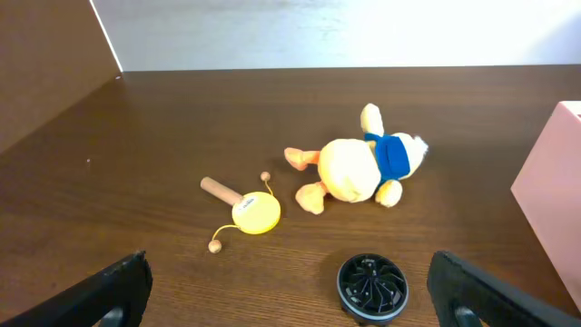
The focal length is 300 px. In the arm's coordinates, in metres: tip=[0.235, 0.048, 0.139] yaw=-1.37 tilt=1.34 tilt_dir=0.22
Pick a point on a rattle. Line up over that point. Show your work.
Rattle: pixel (245, 210)
Where the gripper would land: below the image
Error right in the image: about -0.059 m
Error up in the image: about 0.153 m
Image right, in the arm's axes = (cos(yaw), sin(yaw)) = (cos(-1.37), sin(-1.37)) = (0.199, -0.980)
Image up, in the arm's axes = (-sin(yaw), cos(yaw)) = (0.980, 0.199)
Move = error right * image right + error up * image up = -0.059 * (0.199, -0.980) + 0.153 * (0.980, 0.199) = (0.138, 0.088) m
Target = tip + move = (0.235, 0.048) + (0.138, 0.088) = (0.373, 0.136) m
Length of the move = sqrt(0.138^2 + 0.088^2) = 0.164 m
Lined up before moving (within 0.02 m)? 0.164 >= 0.02, so no
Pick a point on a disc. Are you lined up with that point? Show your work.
Disc: pixel (372, 287)
Where the gripper would land: below the image
Error right in the image: about 0.051 m
Error up in the image: about 0.058 m
Image right, in the arm's axes = (cos(yaw), sin(yaw)) = (cos(-1.37), sin(-1.37)) = (0.199, -0.980)
Image up, in the arm's axes = (-sin(yaw), cos(yaw)) = (0.980, 0.199)
Move = error right * image right + error up * image up = 0.051 * (0.199, -0.980) + 0.058 * (0.980, 0.199) = (0.067, -0.038) m
Target = tip + move = (0.235, 0.048) + (0.067, -0.038) = (0.302, 0.010) m
Length of the move = sqrt(0.067^2 + (-0.038)^2) = 0.077 m
Lined up (within 0.02 m)? 0.077 >= 0.02, so no
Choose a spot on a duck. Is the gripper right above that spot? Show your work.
Duck: pixel (359, 168)
Where the gripper would land: below the image
Error right in the image: about 0.057 m
Error up in the image: about 0.164 m
Image right, in the arm's axes = (cos(yaw), sin(yaw)) = (cos(-1.37), sin(-1.37)) = (0.199, -0.980)
Image up, in the arm's axes = (-sin(yaw), cos(yaw)) = (0.980, 0.199)
Move = error right * image right + error up * image up = 0.057 * (0.199, -0.980) + 0.164 * (0.980, 0.199) = (0.172, -0.023) m
Target = tip + move = (0.235, 0.048) + (0.172, -0.023) = (0.407, 0.025) m
Length of the move = sqrt(0.172^2 + (-0.023)^2) = 0.174 m
Lined up (within 0.02 m)? 0.174 >= 0.02, so no
